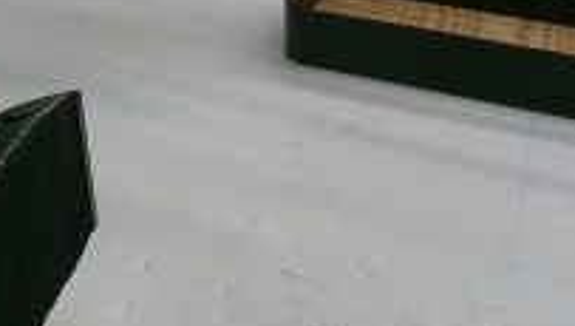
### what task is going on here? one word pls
unclear

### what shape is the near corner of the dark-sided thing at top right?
The corner is rounded.

### Measured from the camera, is the tray at (372,41) farther than the spot at (440,171)? Reply YES or NO.
YES.

### Next: the spot at (573,7) or the spot at (514,225), which is closer to the camera?
The spot at (514,225).

### Taking depth into account, what's the distance between the tray at (372,41) and the spot at (516,194) (cm)?
10.4 cm.

### depth of the spot at (4,4)
Use cm.
37.2 cm.

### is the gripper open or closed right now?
can't tell from this view

